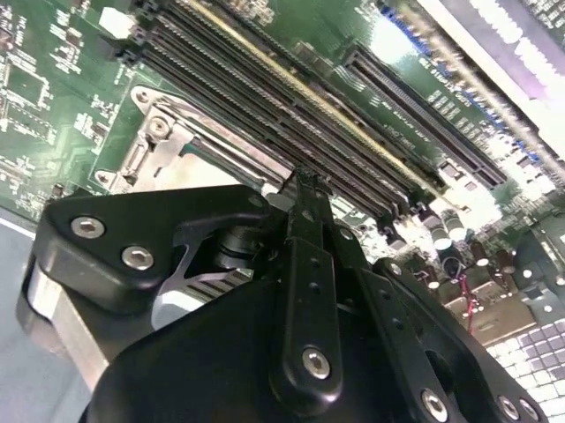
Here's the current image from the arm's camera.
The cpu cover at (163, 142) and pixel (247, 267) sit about 8.1 cm from each other.
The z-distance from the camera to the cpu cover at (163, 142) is 15.8 cm.
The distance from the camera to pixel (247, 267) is 11.0 cm.
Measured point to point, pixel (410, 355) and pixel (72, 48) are 16.3 cm apart.
